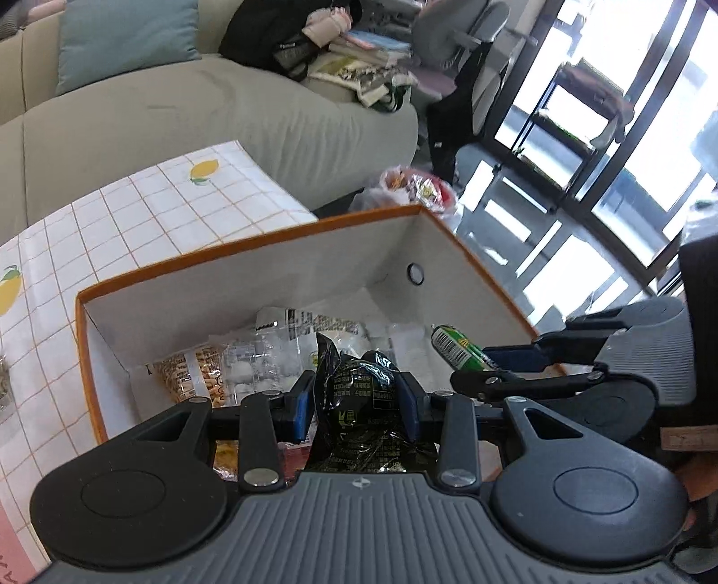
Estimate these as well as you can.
The spot at (301, 275) lies at roughly 0.27 m from the camera.
The spot at (581, 252) has a depth from the camera of 1.77 m.
Of the spot at (550, 237) and the spot at (375, 417), nearest the camera position is the spot at (375, 417).
From the viewpoint of this photo, the spot at (646, 252) is 1.57 m away.
The camera's distance to the spot at (568, 159) is greater than its distance to the spot at (244, 457) by 1.50 m.
Measured in 3D, the distance from the spot at (550, 237) to the spot at (375, 417) is 2.06 m.
